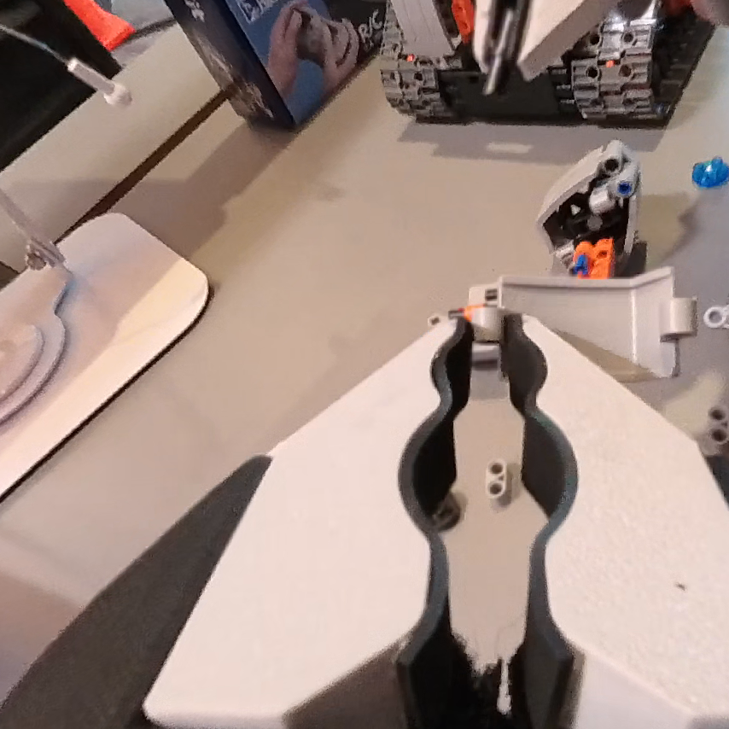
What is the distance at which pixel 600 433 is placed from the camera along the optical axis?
9.4 centimetres

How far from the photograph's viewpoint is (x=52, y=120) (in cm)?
150.3

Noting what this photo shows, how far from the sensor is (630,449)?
0.296ft

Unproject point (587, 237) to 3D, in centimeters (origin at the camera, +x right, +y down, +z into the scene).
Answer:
(9.1, -5.1, 26.5)

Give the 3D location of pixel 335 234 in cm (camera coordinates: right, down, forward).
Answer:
(-1.1, -6.9, 38.1)

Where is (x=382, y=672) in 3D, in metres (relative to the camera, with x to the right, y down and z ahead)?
(0.002, 0.030, 0.067)

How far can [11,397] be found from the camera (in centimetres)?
40.2

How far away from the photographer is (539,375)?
111 mm

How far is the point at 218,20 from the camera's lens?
416 mm

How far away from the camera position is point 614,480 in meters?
0.09

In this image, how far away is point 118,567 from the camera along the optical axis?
1.004 feet

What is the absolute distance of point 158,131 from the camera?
0.55 meters
